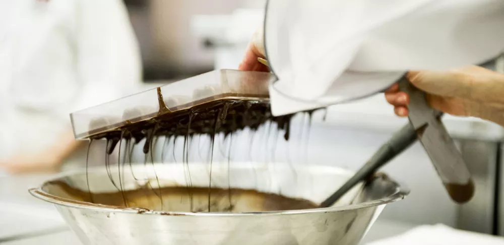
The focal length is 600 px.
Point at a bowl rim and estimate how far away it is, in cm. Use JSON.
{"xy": [110, 208], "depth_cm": 59.2}
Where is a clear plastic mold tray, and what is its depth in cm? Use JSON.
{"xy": [171, 100], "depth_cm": 63.2}
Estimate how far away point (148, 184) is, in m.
0.828
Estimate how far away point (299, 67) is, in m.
0.553
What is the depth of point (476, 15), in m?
0.533
